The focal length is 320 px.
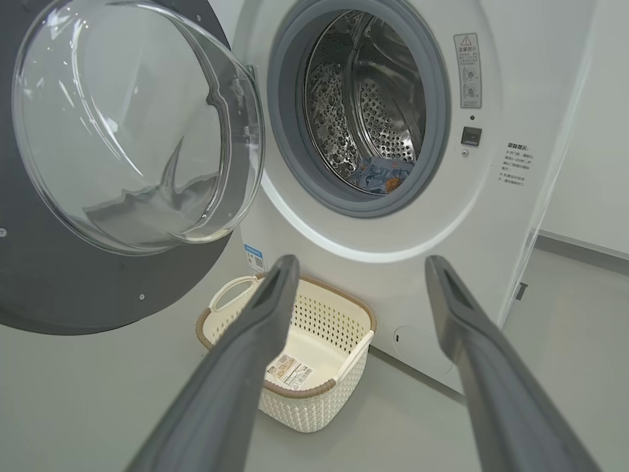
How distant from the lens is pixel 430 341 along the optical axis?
0.508m

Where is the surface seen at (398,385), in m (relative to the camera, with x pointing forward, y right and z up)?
(0.568, 0.152, -0.271)

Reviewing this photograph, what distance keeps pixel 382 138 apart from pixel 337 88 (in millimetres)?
158

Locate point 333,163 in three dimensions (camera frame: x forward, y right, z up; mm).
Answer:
(642, 38, 145)

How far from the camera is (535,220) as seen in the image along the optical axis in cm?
34.8

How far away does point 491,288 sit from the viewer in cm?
40.0

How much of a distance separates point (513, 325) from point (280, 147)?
0.616 metres

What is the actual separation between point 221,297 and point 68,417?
1.043ft

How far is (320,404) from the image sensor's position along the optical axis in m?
0.453

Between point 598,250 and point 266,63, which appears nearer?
point 266,63

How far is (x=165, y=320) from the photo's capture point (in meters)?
0.754

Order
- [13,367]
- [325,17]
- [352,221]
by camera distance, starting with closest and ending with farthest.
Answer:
[325,17]
[352,221]
[13,367]

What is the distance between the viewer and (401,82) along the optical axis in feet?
2.271

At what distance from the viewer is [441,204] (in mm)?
415

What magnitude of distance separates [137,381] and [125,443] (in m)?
0.118

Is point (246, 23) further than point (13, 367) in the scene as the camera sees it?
No

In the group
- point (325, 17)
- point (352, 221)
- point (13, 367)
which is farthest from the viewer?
point (13, 367)

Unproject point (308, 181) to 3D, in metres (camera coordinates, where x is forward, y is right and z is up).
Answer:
(0.561, -0.009, 0.094)

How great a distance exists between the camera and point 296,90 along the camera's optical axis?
1.798 ft

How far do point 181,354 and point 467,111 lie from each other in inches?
25.98

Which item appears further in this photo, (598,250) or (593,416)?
(598,250)

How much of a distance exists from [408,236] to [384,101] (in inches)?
16.60

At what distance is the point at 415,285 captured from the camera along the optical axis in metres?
0.479
